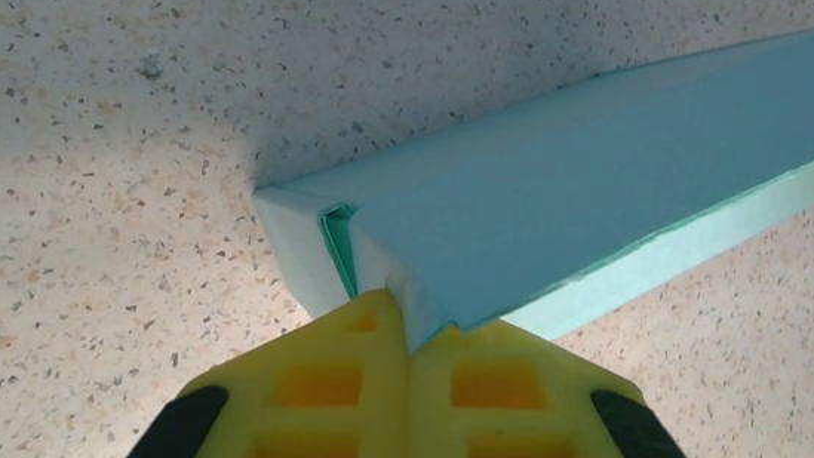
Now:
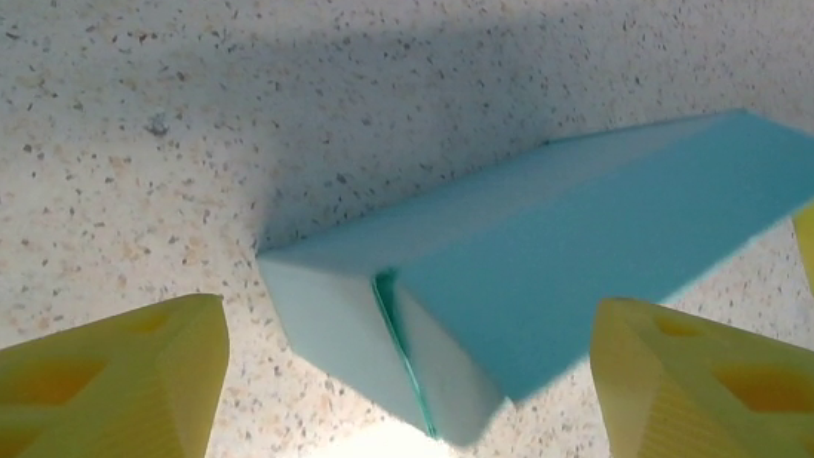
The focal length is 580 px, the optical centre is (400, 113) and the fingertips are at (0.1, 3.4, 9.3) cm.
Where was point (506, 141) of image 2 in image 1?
[552, 86]
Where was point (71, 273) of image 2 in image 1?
[60, 225]
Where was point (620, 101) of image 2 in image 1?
[694, 41]
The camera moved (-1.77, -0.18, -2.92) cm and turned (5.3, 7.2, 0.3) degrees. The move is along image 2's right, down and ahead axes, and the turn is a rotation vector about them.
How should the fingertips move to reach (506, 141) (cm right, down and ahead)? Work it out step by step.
Same point in image 1: (552, 86)
Lens distortion: small
With the camera's turn undone = (552, 86) rotated by (-5.3, -7.2, -0.3) degrees = (476, 139)
Shift in x = 476 - 506 = -30 px
Pixels from centre = 476 - 400 = 76 px
Depth = (focal length × move right - pixels from centre × move ahead) / shift = (580 × (-1.77) - 76 × (-2.92)) / (-30) = (-1026.6 - (-221.92)) / (-30) = -804.68 / (-30) = 26.8 cm
Right of the camera = (x - centre x) × depth / focal length = (506 - 400) × 26.8 / 580 = 4.9 cm
Down from the camera = (y - centre y) × depth / focal length = (141 - 113) × 26.8 / 580 = 1.3 cm
Offset = (right, down, depth) - fingertips = (4.9, 1.3, 26.8) - (0.1, 3.4, 9.3) = (4.8, -2.1, 17.5) cm
If I closed now, would that point be between the fingertips? no
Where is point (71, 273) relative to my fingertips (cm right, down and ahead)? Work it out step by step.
Same point in image 1: (60, 225)
Lens distortion: small
With the camera's turn undone = (60, 225) rotated by (-5.3, -7.2, -0.3) degrees = (-56, 297)
Shift in x = -56 - 71 = -127 px
Pixels from centre = -56 - 400 = -456 px
Depth = (focal length × move right - pixels from centre × move ahead) / shift = (580 × (-1.77) - (-456) × (-2.92)) / (-127) = (-1026.6 - 1331.52) / (-127) = -2358.12 / (-127) = 18.6 cm
Right of the camera ≈ -10.7 cm
Down from the camera ≈ 5.2 cm
Offset = (right, down, depth) - fingertips = (-10.7, 5.2, 18.6) - (0.1, 3.4, 9.3) = (-10.8, 1.8, 9.3) cm
If I closed now, would that point be between the fingertips? no
